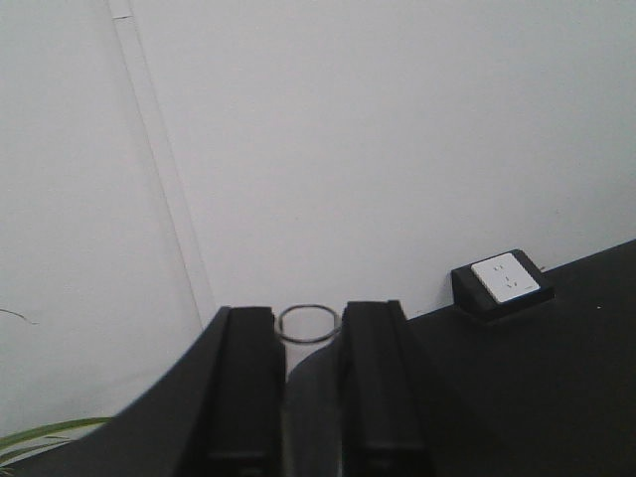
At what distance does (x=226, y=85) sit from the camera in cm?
68.8

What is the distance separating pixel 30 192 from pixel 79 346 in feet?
0.739

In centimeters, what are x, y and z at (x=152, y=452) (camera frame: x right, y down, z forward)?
(-2.1, 3.2, 6.8)

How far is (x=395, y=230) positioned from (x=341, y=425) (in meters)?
0.743

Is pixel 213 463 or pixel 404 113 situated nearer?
pixel 213 463

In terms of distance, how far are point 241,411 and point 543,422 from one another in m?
0.628

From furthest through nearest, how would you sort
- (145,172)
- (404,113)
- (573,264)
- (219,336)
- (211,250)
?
(573,264) → (404,113) → (211,250) → (145,172) → (219,336)

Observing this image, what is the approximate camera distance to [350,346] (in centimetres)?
10.7

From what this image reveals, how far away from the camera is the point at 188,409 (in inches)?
3.11

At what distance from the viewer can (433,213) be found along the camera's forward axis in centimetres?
84.4

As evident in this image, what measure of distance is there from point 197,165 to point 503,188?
539 millimetres

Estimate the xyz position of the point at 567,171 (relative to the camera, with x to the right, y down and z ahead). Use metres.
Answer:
(0.483, -0.088, 0.921)

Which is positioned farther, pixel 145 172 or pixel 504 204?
pixel 504 204

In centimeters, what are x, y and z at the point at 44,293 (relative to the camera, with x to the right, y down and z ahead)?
(-35.6, 10.1, 66.6)

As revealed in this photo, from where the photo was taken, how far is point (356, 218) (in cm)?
79.8

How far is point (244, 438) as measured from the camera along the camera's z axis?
8.0cm

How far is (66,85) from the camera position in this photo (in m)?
0.624

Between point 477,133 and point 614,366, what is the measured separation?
40.4 cm

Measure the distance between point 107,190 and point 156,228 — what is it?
0.270 ft

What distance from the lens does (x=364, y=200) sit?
796 millimetres

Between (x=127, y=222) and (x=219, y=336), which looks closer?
(x=219, y=336)

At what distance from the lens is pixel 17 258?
646 mm

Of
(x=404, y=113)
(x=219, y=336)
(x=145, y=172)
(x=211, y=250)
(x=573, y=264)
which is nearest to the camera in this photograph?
(x=219, y=336)
